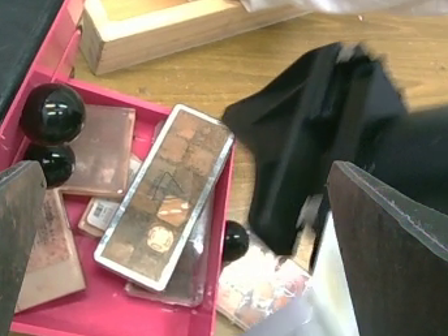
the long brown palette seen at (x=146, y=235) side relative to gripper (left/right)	left
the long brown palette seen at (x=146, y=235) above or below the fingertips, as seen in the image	below
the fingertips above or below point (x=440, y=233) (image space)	above
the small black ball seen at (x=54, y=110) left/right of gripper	left
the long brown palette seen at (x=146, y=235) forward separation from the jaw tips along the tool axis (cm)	7.2
